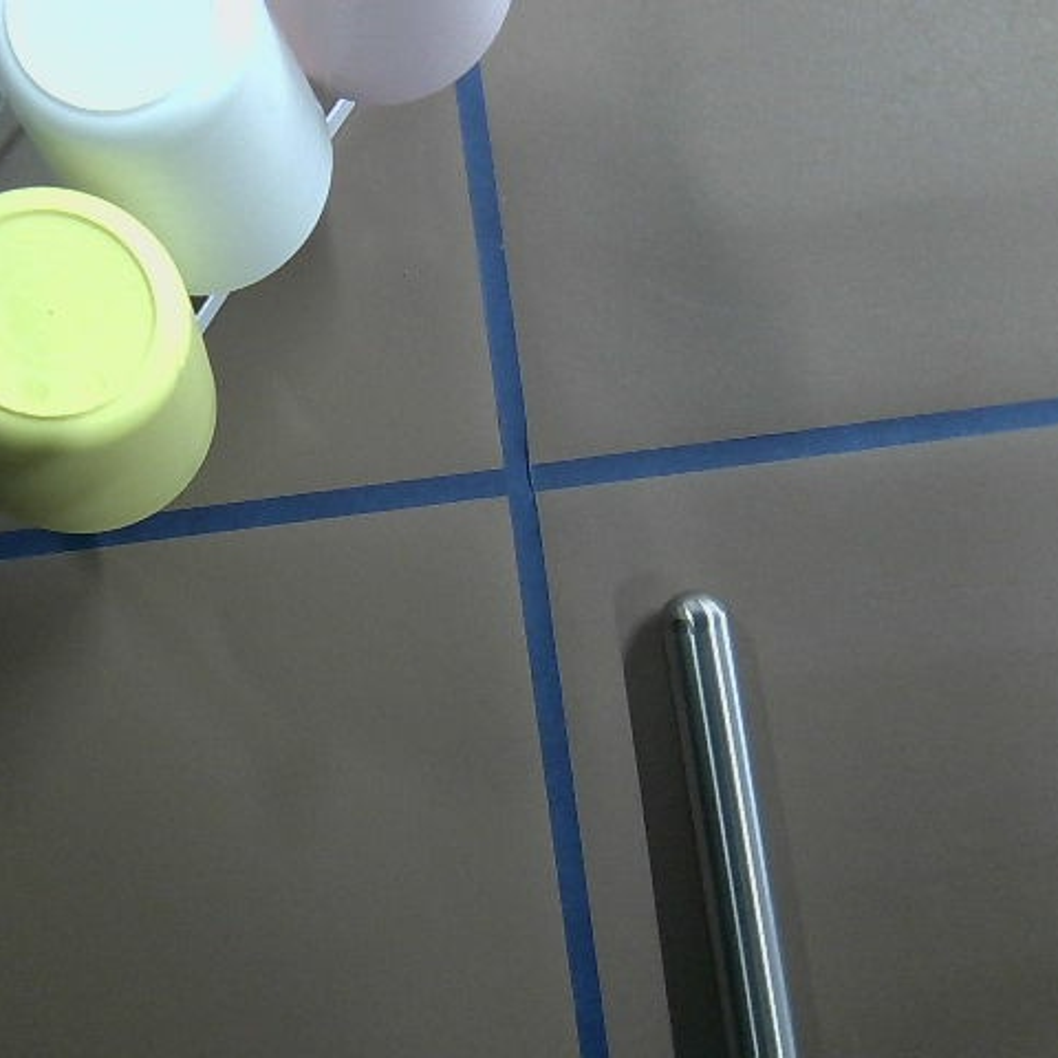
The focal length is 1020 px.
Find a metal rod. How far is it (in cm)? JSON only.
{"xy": [702, 638], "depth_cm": 34.6}
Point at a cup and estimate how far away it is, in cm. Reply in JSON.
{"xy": [173, 109], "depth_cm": 21.5}
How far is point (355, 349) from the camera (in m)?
0.37
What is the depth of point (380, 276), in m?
0.37
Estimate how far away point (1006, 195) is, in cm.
36.5
